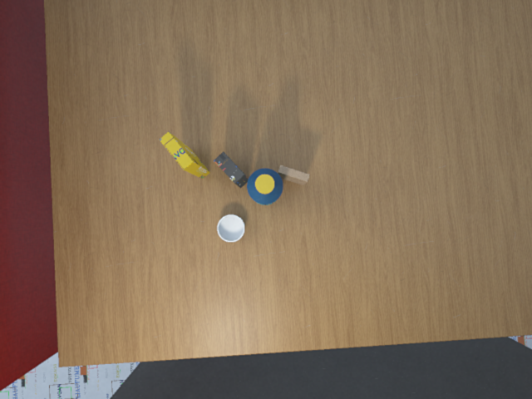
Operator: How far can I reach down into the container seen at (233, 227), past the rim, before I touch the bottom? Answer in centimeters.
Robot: 1.8 centimeters.
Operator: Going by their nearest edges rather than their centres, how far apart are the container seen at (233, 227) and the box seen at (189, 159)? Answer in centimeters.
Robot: 9.1 centimeters.
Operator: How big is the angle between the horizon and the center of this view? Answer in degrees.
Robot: 88 deg.
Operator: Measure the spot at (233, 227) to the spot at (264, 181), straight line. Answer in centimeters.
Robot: 16.6 centimeters.
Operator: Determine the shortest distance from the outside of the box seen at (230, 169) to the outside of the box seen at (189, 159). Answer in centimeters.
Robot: 2.7 centimeters.
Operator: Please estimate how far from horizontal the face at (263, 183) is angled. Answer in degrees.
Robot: 0 deg.
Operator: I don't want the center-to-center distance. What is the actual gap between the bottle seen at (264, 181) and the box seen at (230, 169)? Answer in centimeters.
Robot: 0.8 centimeters.
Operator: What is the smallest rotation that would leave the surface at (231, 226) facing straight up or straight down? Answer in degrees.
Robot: 0 deg.
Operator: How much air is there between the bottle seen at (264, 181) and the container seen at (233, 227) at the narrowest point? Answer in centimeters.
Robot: 4.4 centimeters.
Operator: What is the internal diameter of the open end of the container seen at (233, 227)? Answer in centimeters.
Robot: 4.9 centimeters.
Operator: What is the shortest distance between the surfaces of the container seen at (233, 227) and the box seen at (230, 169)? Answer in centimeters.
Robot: 5.5 centimeters.
